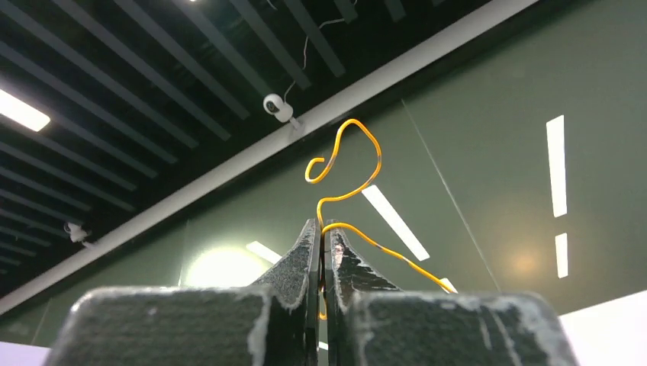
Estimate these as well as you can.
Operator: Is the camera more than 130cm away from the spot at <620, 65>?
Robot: No.
